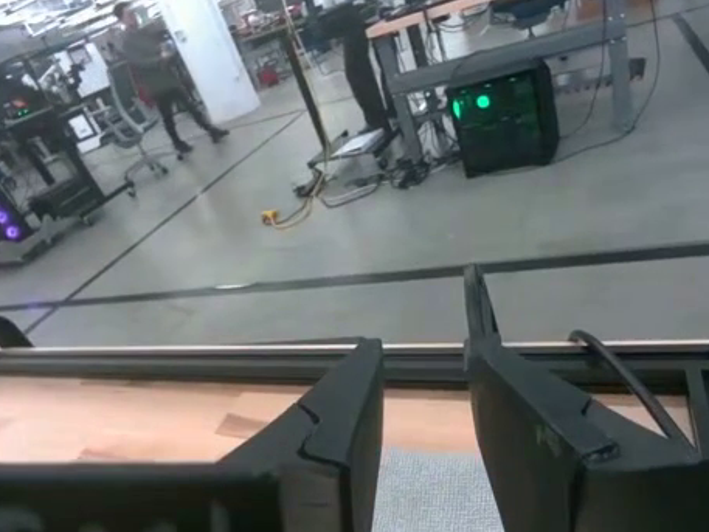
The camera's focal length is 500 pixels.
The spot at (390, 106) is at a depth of 3.05m.
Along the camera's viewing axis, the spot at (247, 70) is 4.91m out.
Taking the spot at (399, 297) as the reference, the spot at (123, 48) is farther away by 2.58m.
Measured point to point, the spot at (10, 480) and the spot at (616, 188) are 2.33m apart.
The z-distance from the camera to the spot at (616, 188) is 2.05m.
